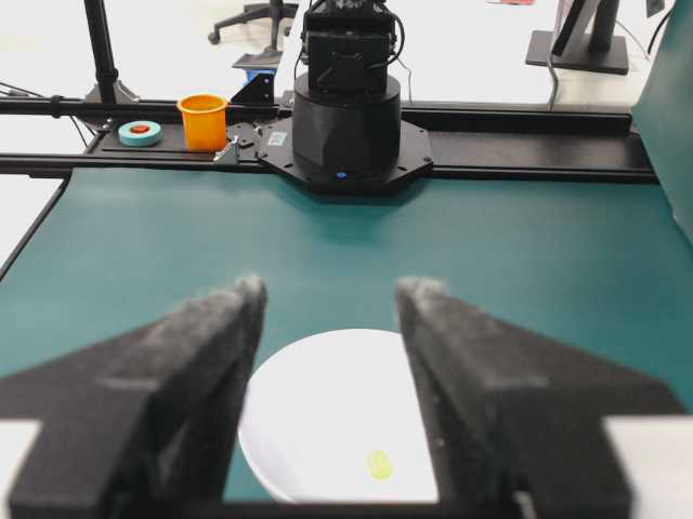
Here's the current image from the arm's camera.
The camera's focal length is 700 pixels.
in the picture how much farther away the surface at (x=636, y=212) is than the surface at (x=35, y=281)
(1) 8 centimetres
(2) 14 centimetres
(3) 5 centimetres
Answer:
(2) 14 centimetres
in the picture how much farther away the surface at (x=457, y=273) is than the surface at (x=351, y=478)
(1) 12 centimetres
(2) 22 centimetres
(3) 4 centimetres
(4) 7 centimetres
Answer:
(2) 22 centimetres
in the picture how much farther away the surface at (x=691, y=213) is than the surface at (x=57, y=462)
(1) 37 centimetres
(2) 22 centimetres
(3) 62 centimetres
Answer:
(3) 62 centimetres
